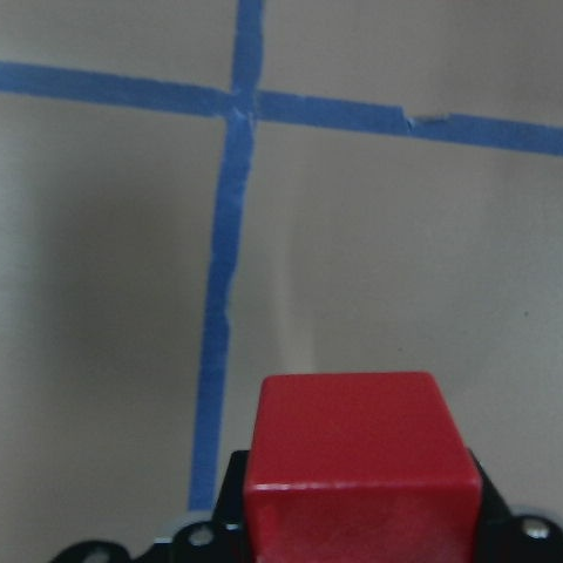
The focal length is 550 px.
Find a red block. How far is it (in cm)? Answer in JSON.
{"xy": [363, 474], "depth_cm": 12.0}
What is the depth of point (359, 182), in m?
0.198
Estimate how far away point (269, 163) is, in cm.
19.4
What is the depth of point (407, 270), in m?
0.210
